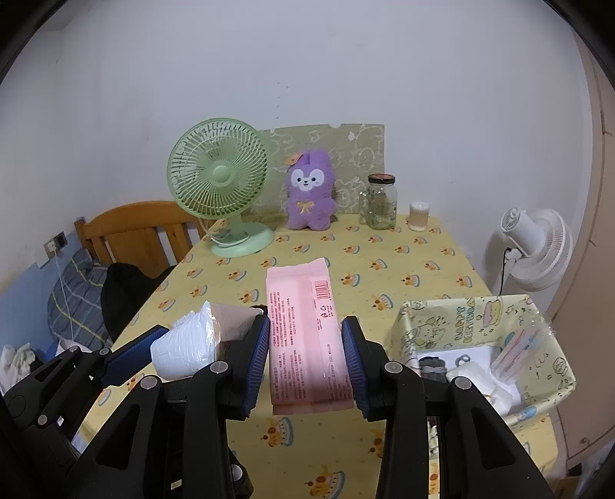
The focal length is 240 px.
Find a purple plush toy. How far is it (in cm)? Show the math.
Position in the image: (310, 179)
Endpoints: (288, 190), (332, 190)
Apparent span = 332 − 288 = 44 px
Real span ≈ 11.7 cm
Depth = focal length × real span ÷ apparent span = 240 × 11.7 ÷ 44 = 63.8 cm
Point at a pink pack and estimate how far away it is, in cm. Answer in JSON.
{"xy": [308, 371], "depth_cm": 10.3}
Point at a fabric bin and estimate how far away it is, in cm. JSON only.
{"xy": [456, 323], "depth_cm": 23.1}
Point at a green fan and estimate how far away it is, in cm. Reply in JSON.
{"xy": [216, 169], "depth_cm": 39.7}
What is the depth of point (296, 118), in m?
0.57
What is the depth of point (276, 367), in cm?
10.7
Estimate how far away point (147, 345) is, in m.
0.11
